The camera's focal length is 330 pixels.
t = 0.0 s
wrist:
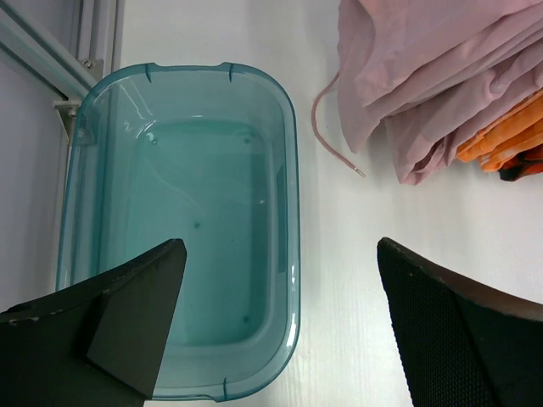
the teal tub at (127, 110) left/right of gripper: Left.
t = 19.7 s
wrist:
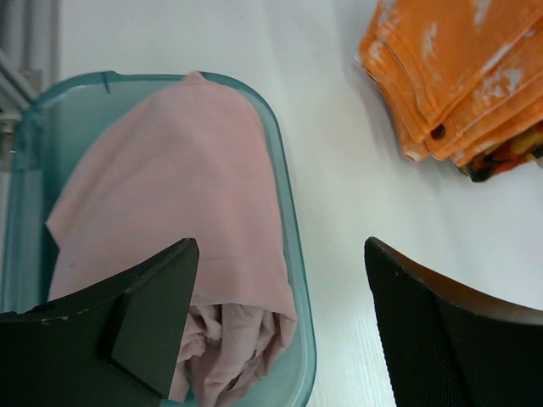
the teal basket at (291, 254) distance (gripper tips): 0.178 m.
